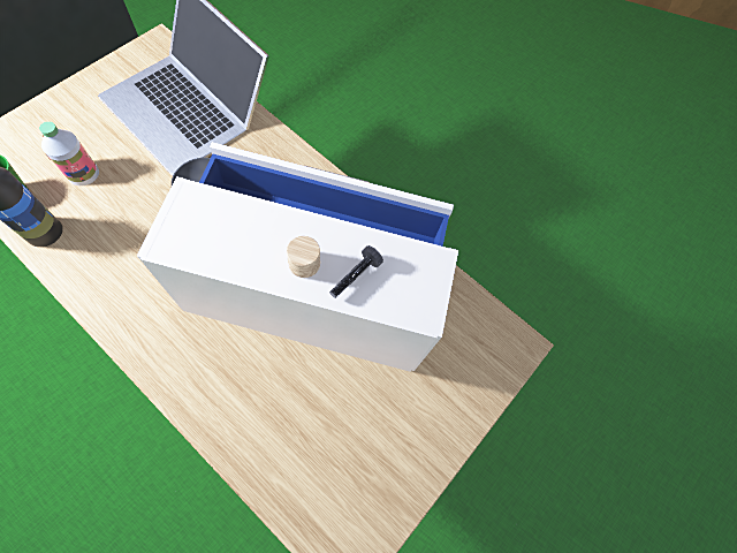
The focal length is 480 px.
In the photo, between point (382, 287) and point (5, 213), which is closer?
point (382, 287)

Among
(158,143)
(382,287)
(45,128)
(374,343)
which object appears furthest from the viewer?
(158,143)

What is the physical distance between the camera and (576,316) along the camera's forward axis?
2.058 metres

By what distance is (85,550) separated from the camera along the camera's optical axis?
5.170 feet

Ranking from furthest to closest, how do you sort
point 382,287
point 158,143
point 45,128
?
point 158,143, point 45,128, point 382,287

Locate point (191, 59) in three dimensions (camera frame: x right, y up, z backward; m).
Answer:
(-0.448, 0.550, -1.210)

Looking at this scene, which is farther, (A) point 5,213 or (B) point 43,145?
(B) point 43,145

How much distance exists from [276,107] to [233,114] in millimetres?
1253

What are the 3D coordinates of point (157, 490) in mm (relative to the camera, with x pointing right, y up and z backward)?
(-735, -743, -1662)

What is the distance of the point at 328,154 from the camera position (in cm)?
228.0

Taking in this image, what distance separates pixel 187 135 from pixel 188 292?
488 millimetres

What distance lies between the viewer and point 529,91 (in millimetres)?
2551

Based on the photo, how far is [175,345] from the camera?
97.5 cm

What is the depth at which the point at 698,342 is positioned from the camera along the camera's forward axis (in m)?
2.058

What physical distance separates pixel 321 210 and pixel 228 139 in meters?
0.377

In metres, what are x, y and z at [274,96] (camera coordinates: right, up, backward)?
(-0.470, 0.903, -2.392)

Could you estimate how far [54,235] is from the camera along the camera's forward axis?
102.9 centimetres

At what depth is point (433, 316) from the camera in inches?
30.45

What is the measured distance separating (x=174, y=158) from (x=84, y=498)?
1.260 meters

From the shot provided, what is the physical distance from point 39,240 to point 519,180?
6.481ft

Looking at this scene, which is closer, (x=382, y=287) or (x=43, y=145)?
(x=382, y=287)

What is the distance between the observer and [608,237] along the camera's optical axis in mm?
2229

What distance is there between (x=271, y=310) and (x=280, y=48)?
2.116 meters
